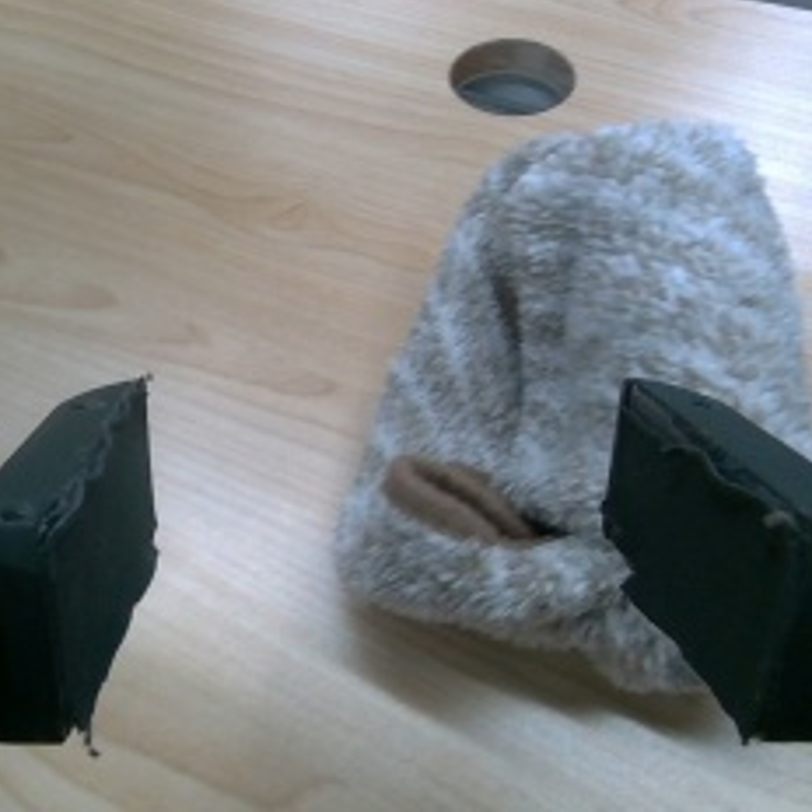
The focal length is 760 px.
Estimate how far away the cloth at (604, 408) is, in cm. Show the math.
Physical size ≈ 11.5 cm
Edge pixels: (526, 644), (700, 123)
Size in the image = √((700 − 526)² + (644 − 123)²) = 549 px
Depth = focal length × physical size ÷ size in the image = 760 × 11.5 ÷ 549 = 15.9 cm
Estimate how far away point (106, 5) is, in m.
0.35
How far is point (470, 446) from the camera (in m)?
0.17
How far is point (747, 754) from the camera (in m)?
0.17
